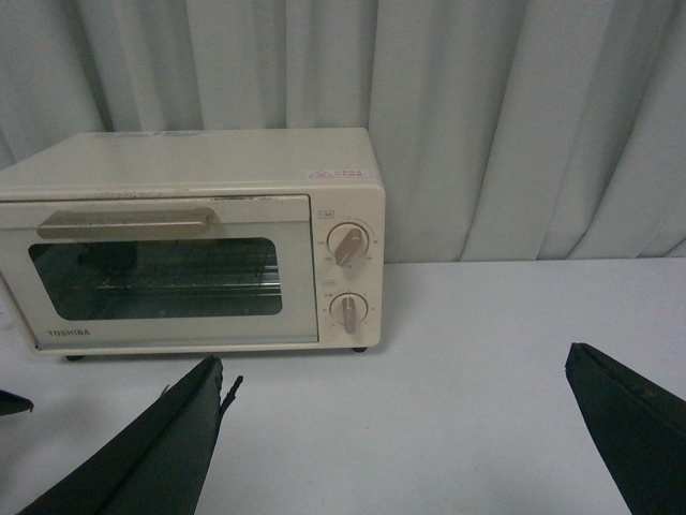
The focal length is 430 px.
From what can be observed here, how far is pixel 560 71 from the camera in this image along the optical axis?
46.0 cm

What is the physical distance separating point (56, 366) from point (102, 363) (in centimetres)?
4.8

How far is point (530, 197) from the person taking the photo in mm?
559

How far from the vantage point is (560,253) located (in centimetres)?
64.3

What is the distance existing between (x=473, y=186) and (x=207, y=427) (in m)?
0.546

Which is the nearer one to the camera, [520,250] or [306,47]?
[306,47]

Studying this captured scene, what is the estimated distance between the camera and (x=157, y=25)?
0.461 m

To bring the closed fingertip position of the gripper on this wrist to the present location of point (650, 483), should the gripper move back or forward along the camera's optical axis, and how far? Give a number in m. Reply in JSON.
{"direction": "back", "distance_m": 0.023}

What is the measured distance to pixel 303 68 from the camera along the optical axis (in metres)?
0.480

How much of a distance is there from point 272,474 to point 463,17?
19.52 inches

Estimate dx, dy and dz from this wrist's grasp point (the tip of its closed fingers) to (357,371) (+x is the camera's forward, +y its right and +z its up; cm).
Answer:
(35.4, 0.7, -9.4)

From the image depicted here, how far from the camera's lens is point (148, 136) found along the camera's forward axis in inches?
19.59

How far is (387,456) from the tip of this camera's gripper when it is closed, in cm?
30.7

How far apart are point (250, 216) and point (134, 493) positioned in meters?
0.308

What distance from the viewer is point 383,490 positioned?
1.123 feet

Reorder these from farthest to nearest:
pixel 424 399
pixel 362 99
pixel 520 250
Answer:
pixel 520 250 → pixel 362 99 → pixel 424 399

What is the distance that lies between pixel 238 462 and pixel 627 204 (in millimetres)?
573

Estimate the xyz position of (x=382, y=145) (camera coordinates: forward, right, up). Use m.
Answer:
(0.534, 0.048, 0.147)

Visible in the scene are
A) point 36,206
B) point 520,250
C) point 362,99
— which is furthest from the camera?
point 520,250

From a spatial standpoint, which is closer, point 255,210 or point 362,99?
point 255,210

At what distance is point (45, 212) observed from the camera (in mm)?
352

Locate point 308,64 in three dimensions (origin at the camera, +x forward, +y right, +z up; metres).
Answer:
(0.481, -0.040, 0.224)

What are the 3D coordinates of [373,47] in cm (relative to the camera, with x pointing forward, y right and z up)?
(48.4, 3.4, 24.5)

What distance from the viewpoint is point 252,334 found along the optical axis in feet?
1.423

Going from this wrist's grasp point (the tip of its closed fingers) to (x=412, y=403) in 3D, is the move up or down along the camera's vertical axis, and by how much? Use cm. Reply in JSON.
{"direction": "down", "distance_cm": 11.6}

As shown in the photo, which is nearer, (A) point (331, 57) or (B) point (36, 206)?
(B) point (36, 206)

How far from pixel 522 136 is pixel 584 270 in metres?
0.247
